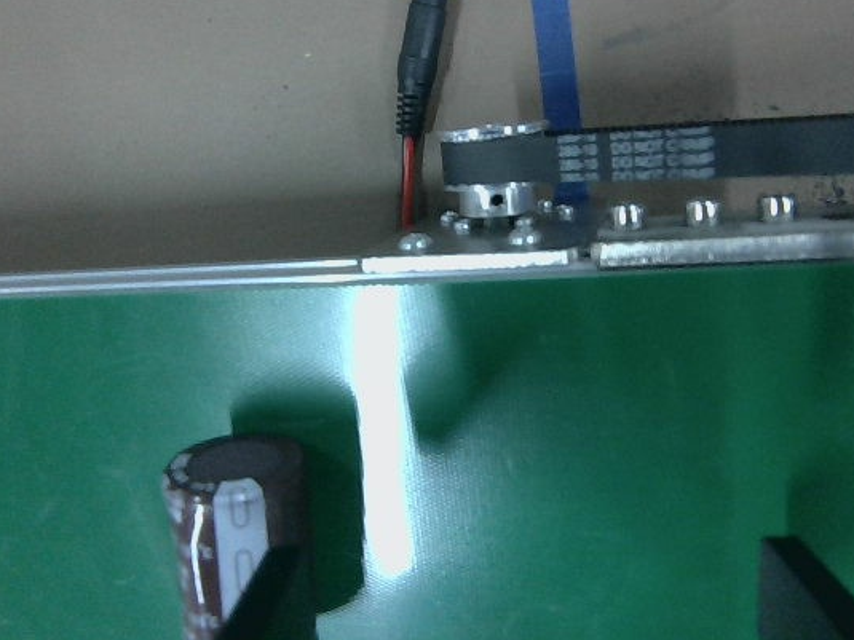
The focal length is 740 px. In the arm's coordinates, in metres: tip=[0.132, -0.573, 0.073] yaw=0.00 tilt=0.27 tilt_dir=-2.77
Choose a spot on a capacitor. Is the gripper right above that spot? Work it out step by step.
Capacitor: pixel (233, 487)
Spot straight below the gripper: (533, 542)
Gap right in the image ~ -0.061 m
Gap up in the image ~ 0.016 m
Image right, in the arm's axes = (cos(yaw), sin(yaw)) = (cos(0.00), sin(0.00)) = (1.000, 0.000)
Image up, in the arm's axes = (-sin(yaw), cos(yaw)) = (0.000, 1.000)
Move = gap right * image right + gap up * image up = -0.061 * (1.000, 0.000) + 0.016 * (0.000, 1.000) = (-0.061, 0.016) m
Goal = tip + move = (0.132, -0.573) + (-0.061, 0.016) = (0.071, -0.557) m
Distance to move = sqrt((-0.061)**2 + 0.016**2) = 0.063 m
Lined up (within 0.02 m)? 0.063 >= 0.02, so no
